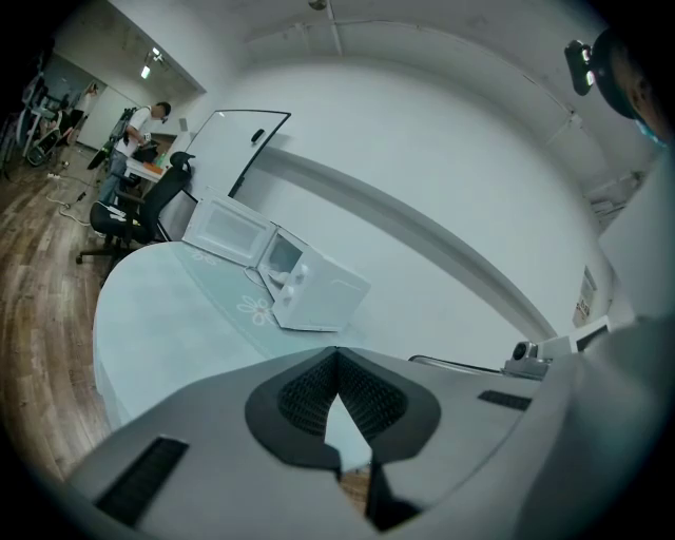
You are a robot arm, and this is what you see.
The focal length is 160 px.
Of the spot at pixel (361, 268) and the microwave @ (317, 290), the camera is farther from the spot at pixel (361, 268).
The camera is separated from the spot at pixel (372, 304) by 103.7 centimeters.
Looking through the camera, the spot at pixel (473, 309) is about 91.7 centimeters away.
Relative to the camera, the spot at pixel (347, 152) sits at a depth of 91.6 centimeters.
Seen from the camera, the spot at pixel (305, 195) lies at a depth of 113.0 centimeters.
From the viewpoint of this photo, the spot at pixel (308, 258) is 46.4 centimeters away.
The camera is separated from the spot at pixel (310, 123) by 97.5 centimeters.
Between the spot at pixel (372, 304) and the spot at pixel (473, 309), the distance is 73.7 centimeters.
